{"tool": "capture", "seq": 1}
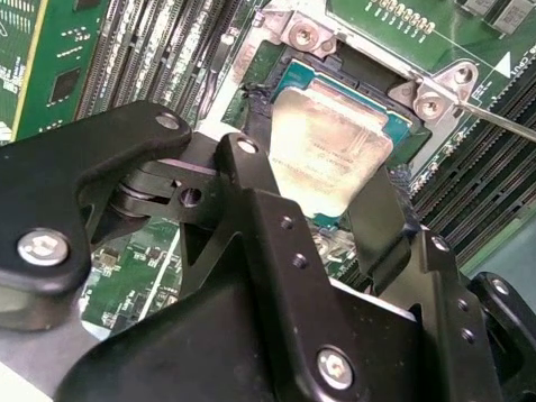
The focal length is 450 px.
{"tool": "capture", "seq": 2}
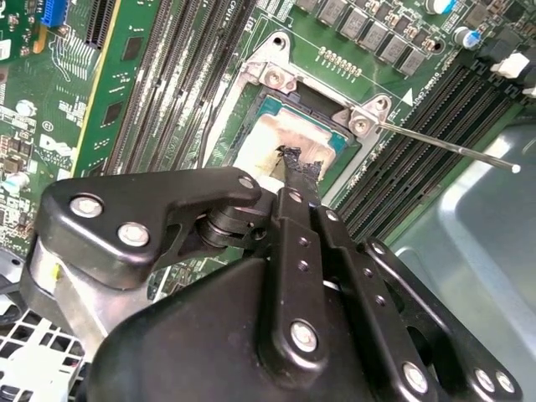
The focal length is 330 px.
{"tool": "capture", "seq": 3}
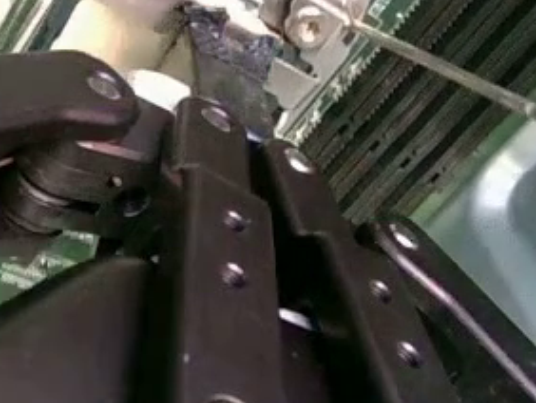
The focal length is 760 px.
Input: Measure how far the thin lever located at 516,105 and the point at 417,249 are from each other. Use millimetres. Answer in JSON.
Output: {"value_mm": 28}
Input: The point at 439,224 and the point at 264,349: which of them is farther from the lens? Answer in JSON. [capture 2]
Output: {"value": "point at 439,224"}
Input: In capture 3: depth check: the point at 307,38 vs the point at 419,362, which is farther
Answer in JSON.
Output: {"value": "point at 307,38"}
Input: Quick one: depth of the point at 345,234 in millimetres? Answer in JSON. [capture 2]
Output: {"value_mm": 120}
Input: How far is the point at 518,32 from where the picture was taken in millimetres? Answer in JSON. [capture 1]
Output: {"value_mm": 129}
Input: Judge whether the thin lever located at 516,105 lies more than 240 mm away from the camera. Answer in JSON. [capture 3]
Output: {"value": false}
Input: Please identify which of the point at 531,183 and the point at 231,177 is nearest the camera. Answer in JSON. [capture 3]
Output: {"value": "point at 231,177"}
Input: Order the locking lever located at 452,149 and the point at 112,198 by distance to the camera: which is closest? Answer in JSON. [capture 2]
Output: {"value": "point at 112,198"}
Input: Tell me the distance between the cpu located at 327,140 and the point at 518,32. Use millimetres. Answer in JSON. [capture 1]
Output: {"value_mm": 66}
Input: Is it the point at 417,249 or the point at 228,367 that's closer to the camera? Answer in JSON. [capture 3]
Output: {"value": "point at 228,367"}
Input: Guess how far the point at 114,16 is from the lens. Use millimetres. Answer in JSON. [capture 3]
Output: {"value_mm": 148}
